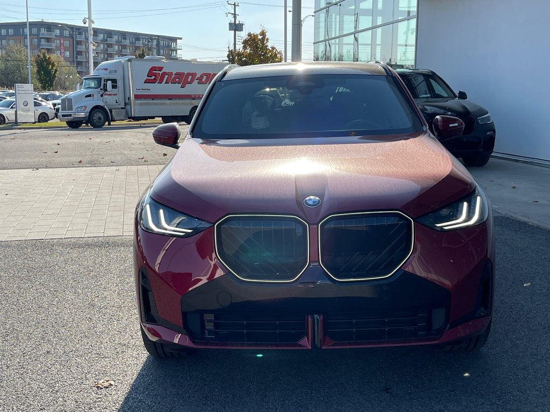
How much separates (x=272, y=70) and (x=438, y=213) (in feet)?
7.38

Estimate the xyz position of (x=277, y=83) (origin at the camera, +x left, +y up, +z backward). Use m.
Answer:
(-0.02, 0.88, -4.30)

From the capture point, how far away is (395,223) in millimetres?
2629

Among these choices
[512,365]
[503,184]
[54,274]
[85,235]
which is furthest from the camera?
[503,184]

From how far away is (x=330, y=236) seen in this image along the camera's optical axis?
259 centimetres

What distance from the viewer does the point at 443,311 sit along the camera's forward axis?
266cm

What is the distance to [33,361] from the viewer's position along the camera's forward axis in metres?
3.23

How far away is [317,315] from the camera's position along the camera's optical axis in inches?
102

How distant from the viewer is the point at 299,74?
14.3 ft

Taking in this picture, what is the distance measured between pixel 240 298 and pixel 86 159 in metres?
11.0

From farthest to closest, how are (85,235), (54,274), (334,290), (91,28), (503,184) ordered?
(91,28) > (503,184) > (85,235) > (54,274) > (334,290)

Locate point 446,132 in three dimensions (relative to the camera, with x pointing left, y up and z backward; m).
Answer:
(-1.23, 0.53, -4.29)

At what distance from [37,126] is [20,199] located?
65.3 ft

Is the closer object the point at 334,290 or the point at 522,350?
the point at 334,290

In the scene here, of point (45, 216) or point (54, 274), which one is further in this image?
point (45, 216)

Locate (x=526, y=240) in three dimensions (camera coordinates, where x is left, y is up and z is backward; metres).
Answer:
(-2.41, -0.33, -5.71)

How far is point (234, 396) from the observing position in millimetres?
2842

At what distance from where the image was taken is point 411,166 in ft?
9.89

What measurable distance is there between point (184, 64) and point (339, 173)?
27.5 metres

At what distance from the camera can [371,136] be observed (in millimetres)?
3697

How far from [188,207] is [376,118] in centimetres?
175

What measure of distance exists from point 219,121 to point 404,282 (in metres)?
1.95

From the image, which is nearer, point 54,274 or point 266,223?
point 266,223
